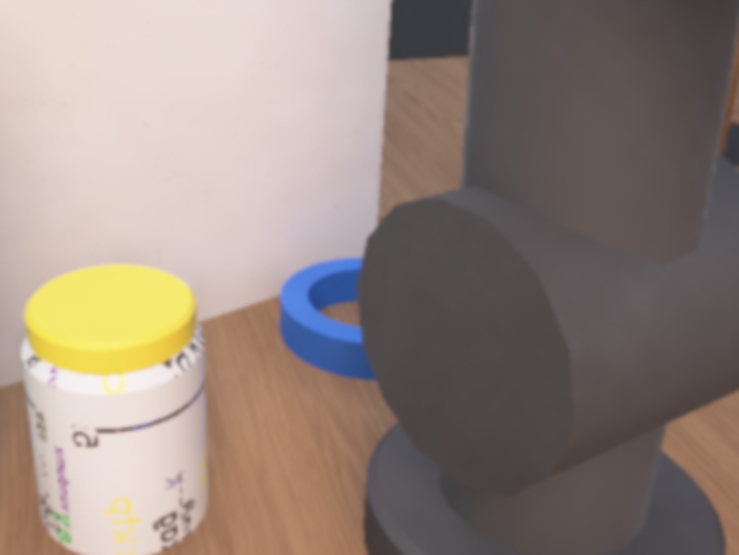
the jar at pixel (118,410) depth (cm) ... 34.0
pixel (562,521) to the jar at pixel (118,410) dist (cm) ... 16.9
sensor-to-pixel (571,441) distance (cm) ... 29.5
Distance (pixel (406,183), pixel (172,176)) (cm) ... 32.5
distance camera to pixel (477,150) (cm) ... 31.8
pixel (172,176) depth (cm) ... 50.9
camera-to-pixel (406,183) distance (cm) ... 79.9
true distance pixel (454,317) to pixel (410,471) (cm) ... 10.4
